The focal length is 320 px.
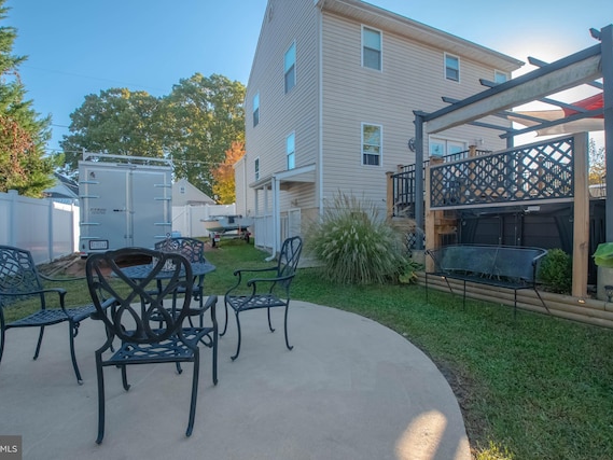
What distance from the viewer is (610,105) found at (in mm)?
3671

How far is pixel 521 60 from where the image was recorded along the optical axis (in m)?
11.1

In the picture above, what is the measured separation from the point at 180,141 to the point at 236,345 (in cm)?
2619

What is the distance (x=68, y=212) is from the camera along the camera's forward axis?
981cm

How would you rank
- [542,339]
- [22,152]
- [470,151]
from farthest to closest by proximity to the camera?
[22,152] > [470,151] > [542,339]

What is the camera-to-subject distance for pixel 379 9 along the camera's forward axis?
28.2ft

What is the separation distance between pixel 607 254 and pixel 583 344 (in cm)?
94

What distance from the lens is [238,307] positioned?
2813 mm

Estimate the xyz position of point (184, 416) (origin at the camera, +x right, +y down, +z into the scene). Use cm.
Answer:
(-73, 112, 190)

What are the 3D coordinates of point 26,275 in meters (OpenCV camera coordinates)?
(-2.46, 0.40, 2.72)

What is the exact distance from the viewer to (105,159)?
2467 cm

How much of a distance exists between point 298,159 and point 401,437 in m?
8.42

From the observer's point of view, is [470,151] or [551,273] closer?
[551,273]

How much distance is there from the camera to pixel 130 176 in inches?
277

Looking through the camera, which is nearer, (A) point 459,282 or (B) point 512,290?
(B) point 512,290

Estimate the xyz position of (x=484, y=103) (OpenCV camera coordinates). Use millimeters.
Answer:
(2669, -1903, 4998)

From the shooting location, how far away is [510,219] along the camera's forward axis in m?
5.29

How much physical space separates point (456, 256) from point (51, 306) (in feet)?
19.1

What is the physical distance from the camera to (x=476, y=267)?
14.3 ft

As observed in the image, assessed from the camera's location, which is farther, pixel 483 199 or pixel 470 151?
pixel 470 151

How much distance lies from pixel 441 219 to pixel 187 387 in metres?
4.96

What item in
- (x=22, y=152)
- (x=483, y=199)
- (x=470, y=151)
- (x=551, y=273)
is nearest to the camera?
(x=551, y=273)

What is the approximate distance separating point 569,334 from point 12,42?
14.4 m
